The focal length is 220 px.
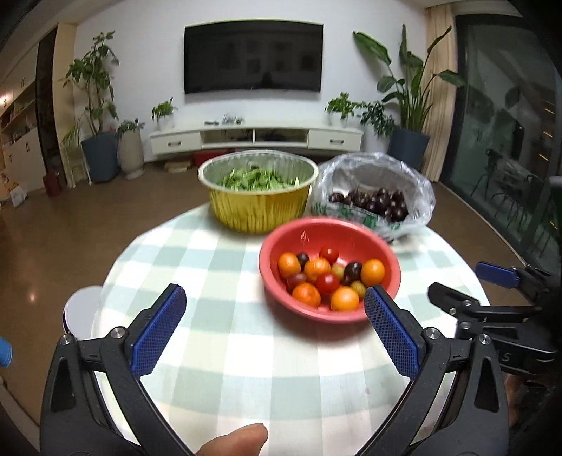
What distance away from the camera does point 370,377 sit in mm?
190

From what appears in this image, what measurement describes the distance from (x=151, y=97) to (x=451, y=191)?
11.492ft

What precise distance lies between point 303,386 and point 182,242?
0.32 m

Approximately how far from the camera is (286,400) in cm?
17.5

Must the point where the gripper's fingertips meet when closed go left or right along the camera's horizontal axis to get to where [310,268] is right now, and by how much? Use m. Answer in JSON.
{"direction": "right", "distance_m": 0.051}

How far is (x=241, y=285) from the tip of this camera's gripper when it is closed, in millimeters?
195

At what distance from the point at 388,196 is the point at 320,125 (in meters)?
1.64

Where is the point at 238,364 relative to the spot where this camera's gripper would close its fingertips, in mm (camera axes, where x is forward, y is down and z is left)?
(78, 126, 40)

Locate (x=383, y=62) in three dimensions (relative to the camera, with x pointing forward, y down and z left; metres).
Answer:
(1.623, -1.751, -1.174)

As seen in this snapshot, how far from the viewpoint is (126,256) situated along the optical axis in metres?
0.34

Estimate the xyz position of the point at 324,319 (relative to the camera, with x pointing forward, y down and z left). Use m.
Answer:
(0.205, 0.098, -0.052)

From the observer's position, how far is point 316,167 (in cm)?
44.0

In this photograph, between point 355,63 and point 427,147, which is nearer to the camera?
point 355,63

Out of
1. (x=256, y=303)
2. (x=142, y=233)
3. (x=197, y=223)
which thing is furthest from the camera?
(x=142, y=233)

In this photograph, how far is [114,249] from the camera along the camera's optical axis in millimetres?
1071

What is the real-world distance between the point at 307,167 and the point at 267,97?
71.92 inches

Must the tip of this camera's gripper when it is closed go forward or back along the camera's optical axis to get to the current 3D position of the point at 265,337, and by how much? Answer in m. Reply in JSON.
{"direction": "forward", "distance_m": 0.112}

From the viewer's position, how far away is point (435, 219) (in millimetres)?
1396

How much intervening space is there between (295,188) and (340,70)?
2.13 metres

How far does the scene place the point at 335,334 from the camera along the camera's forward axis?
245 mm

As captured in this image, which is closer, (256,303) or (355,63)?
(256,303)

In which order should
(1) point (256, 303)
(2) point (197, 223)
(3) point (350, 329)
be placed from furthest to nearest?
(2) point (197, 223) > (1) point (256, 303) > (3) point (350, 329)

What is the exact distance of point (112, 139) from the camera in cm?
162.6

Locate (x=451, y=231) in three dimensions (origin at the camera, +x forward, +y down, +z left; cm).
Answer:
(125.6, 5.4, -136.7)

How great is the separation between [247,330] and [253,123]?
1.95m

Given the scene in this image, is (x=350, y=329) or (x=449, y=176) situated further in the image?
(x=449, y=176)

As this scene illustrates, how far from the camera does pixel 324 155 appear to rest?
205.1 cm
